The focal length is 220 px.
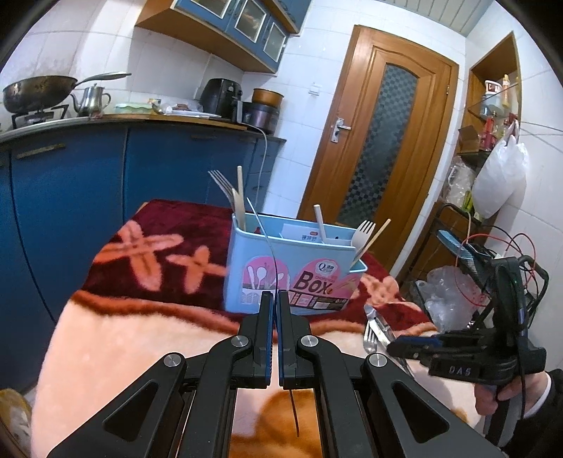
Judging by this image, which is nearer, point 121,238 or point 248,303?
point 248,303

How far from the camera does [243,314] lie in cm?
26.0

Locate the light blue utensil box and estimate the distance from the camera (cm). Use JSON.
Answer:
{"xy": [292, 271], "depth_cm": 24.5}

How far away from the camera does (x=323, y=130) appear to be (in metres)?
1.382

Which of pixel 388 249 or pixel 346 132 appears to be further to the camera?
pixel 388 249

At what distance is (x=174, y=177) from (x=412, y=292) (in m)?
0.938

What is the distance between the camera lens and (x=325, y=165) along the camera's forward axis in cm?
140.8

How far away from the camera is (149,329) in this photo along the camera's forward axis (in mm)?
190

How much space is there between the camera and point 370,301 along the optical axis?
0.377 meters

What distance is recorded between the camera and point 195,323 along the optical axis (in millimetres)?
221

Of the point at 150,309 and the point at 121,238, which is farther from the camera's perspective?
the point at 121,238

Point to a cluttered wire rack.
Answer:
(468, 218)

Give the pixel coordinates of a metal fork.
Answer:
[225,185]

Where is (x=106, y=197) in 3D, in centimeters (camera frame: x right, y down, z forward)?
(-51.8, -13.3, 50.0)

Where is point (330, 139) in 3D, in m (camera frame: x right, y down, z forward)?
(0.363, -0.685, 1.327)

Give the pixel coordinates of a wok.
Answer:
(39, 92)

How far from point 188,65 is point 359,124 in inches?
46.60

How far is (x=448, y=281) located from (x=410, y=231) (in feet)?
3.555

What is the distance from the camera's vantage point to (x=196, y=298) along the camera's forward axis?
0.857 feet

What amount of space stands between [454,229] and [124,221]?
124.7cm

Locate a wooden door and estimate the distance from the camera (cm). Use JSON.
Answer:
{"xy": [380, 141], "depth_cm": 124.7}

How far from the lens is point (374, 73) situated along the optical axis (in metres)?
1.046
